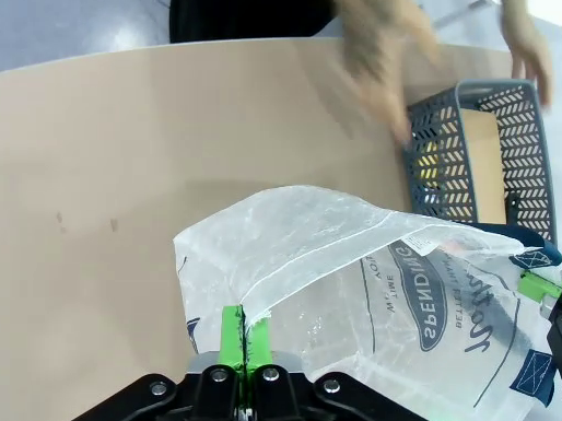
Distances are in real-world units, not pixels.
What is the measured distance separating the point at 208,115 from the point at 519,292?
363 mm

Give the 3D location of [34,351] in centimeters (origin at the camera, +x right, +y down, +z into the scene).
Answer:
(-25.8, 15.0, 34.3)

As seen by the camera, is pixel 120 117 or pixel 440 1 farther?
pixel 440 1

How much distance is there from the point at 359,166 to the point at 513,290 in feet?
0.95

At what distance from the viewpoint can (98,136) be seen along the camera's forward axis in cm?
38.4

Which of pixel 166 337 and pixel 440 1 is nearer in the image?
pixel 166 337

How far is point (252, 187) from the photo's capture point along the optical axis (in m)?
0.46

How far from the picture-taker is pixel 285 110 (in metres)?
0.48

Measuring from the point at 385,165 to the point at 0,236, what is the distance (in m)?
0.49

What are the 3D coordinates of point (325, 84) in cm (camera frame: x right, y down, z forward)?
(6.0, -16.6, 50.5)

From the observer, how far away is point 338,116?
513mm

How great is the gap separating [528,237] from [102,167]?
0.40 metres

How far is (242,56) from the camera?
0.45 m

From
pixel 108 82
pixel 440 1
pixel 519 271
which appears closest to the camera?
pixel 519 271

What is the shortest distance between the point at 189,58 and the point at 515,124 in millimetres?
460

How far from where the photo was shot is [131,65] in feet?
1.31

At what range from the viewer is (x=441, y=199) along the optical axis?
47.5 centimetres

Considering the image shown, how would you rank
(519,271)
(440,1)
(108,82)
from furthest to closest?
(440,1) > (108,82) > (519,271)

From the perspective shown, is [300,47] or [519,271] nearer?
[519,271]

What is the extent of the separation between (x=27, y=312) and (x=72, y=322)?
5.0 cm

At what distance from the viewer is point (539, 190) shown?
1.623 ft

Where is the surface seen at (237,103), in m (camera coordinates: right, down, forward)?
(-0.049, -0.126, 0.453)

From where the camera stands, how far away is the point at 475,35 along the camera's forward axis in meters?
1.42
